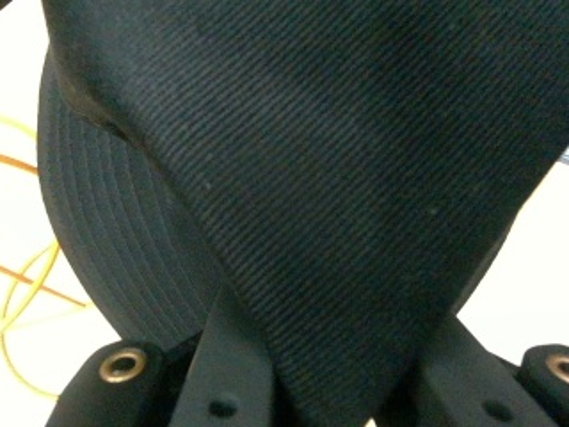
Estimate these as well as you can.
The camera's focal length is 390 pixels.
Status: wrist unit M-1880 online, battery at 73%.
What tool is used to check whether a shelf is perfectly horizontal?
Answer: A spirit level
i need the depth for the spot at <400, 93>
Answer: 0.058 m
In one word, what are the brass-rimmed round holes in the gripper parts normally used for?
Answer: Fastening
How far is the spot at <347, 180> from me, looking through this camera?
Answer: 0.060 m
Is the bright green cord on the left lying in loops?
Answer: The looping cord on the left is yellow, not green.
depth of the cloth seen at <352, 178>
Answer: 0.059 m
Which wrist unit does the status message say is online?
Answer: The wrist unit that is online is M-1880.
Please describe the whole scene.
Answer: A large piece of dark, ribbed fabric with a curved, stitched brim fills most of the view, right by the dark gripper fingers at the bottom. Behind it is a bright white surface, with thin yellow and orange cords on the left.
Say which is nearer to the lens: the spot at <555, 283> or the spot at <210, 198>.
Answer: The spot at <210, 198>
